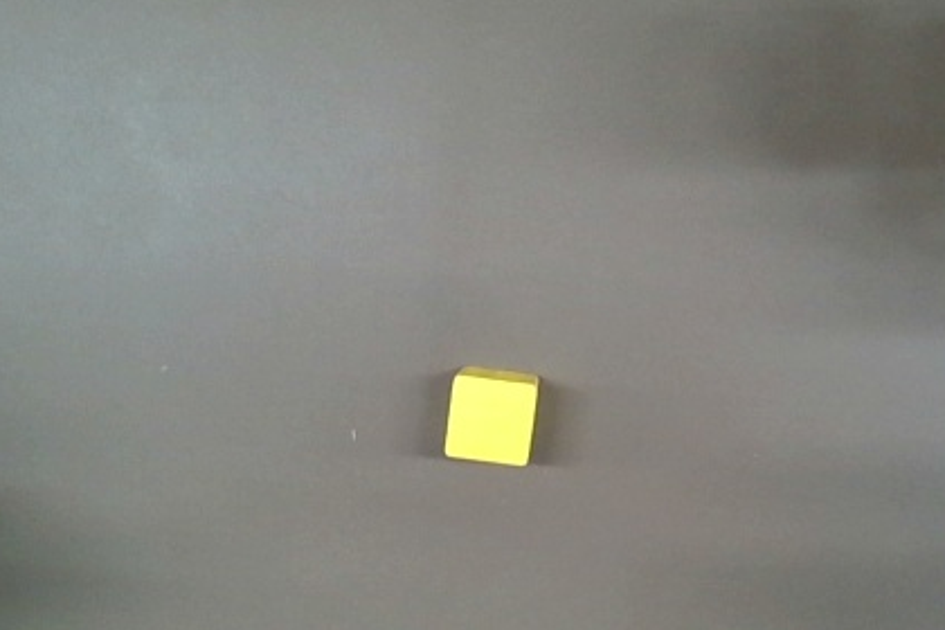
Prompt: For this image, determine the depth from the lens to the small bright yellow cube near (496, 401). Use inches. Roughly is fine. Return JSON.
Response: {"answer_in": 20}

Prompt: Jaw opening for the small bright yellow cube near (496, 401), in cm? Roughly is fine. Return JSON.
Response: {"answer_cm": 5}

